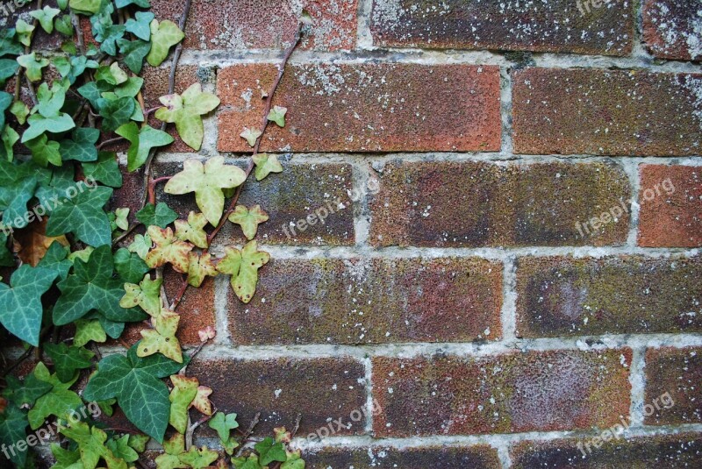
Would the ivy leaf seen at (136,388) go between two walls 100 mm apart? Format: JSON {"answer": true}
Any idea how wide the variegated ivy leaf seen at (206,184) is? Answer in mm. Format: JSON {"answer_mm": 59}
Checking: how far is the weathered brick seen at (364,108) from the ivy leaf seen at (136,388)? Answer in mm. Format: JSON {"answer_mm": 275}
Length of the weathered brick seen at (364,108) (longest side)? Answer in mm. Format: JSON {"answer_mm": 211}
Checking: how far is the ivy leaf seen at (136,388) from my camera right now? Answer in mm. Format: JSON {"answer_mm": 424}
